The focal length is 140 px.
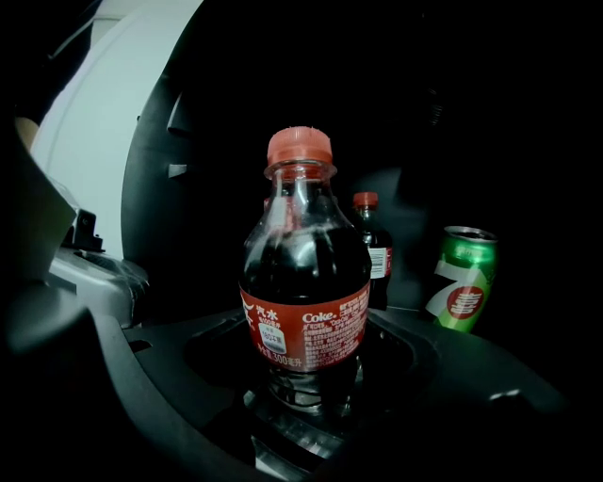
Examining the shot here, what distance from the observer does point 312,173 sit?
61 millimetres

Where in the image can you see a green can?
(459,280)

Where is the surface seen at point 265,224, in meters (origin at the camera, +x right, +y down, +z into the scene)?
(-0.017, -0.006, 0.062)

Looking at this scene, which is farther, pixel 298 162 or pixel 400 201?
pixel 400 201

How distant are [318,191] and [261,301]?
2.07 inches

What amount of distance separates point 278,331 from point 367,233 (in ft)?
0.45

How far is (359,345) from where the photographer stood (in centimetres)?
6.7

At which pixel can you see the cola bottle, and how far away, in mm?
[304, 292], 49 mm

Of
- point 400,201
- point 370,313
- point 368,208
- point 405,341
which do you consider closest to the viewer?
point 405,341

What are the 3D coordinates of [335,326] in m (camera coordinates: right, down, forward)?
(0.013, 0.036, 0.052)

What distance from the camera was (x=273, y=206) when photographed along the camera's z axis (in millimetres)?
63

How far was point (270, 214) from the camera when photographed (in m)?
0.06

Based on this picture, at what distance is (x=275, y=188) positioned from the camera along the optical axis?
65mm

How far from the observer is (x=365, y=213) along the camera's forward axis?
160mm

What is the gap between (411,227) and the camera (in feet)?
0.65

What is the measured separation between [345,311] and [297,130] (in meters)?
0.08

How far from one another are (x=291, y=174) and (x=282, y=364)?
0.299ft

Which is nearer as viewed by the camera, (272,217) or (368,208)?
(272,217)

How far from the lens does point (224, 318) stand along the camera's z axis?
0.06 metres
